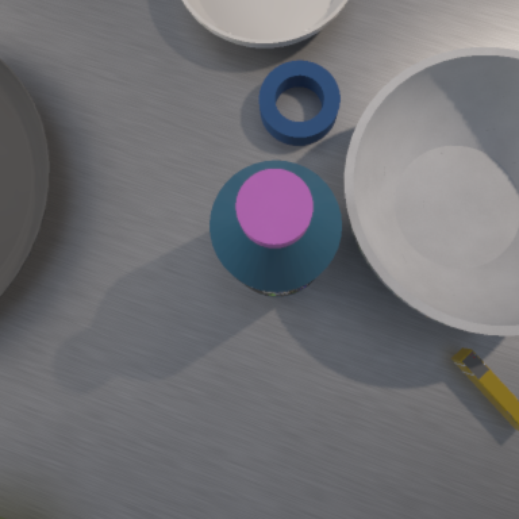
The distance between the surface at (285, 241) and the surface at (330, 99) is 6.8 inches.
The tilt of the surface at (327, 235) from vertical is 31 degrees.
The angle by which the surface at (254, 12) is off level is 0 degrees.
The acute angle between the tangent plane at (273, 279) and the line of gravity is 31 degrees.
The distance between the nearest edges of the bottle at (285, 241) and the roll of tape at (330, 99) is 1.6 inches.
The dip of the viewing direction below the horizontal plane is 84 degrees.
